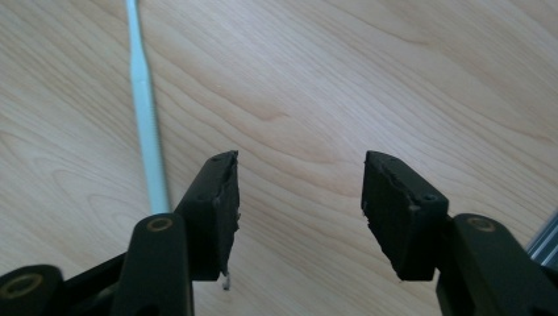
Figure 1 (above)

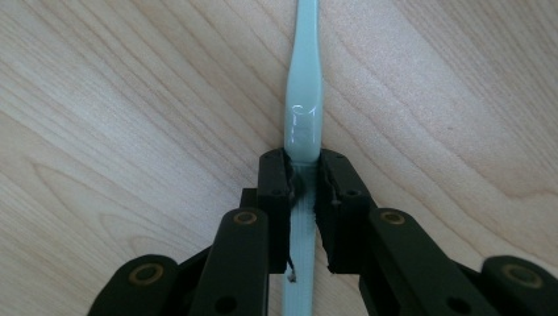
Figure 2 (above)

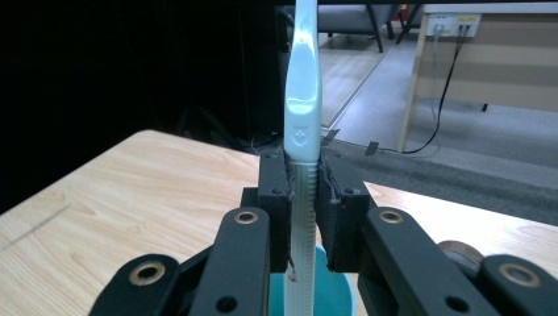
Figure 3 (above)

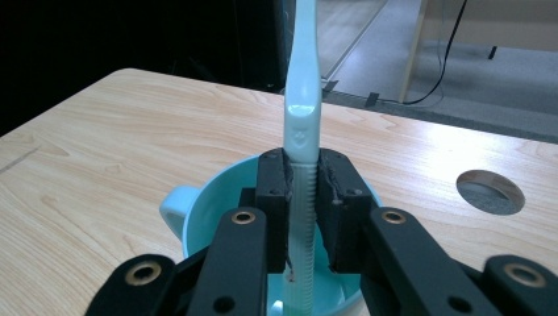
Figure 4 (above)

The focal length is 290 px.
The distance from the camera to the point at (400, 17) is 224.5 cm.
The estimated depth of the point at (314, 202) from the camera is 9.8 cm.
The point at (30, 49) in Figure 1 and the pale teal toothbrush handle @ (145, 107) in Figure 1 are 8.7 cm apart.
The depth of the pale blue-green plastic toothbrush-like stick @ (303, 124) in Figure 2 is 9.4 cm.
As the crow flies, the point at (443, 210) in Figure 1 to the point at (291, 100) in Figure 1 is 14.0 cm.
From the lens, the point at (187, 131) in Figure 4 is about 34.3 cm away.
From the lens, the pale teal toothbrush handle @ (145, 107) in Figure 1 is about 19.1 cm away.
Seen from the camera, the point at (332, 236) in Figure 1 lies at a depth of 20.3 cm.
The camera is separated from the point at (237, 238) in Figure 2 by 6.2 cm.
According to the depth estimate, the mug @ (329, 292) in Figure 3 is 18.1 cm from the camera.
